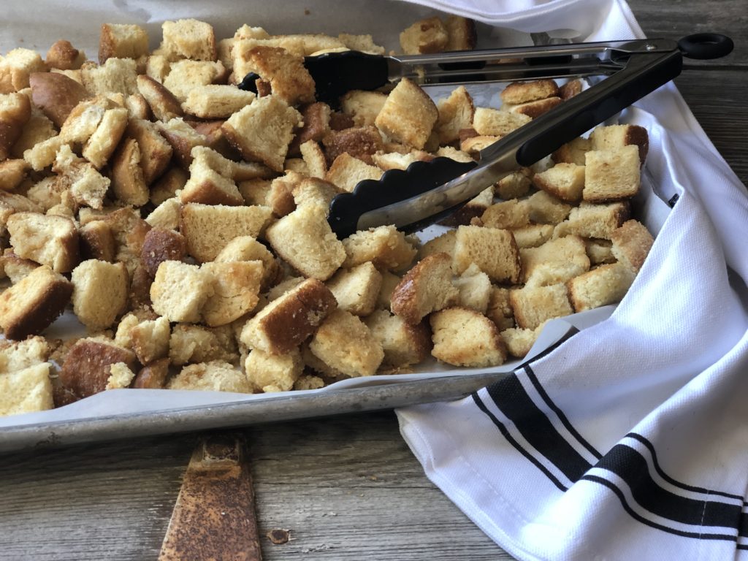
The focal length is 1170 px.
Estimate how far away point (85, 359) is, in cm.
50.0
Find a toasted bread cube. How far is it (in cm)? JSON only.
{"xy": [288, 318], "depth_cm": 50.2}
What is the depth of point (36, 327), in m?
0.523
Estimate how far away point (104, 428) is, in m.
0.464
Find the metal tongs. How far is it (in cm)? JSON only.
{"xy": [513, 149], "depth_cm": 55.7}
